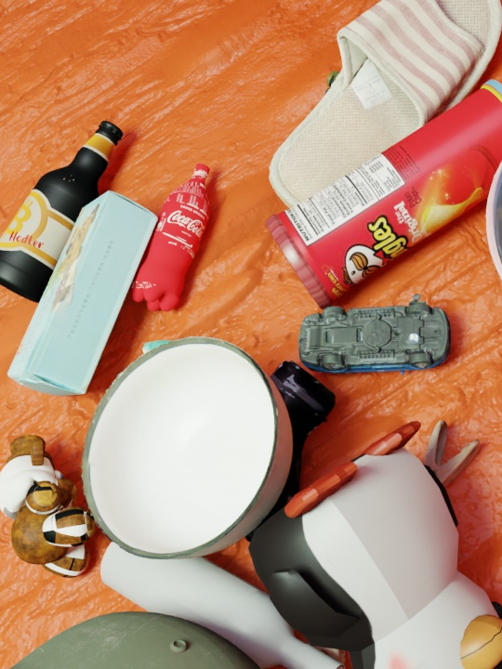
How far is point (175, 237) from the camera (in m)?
0.74
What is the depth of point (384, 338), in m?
0.65
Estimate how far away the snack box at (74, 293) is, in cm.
73.5
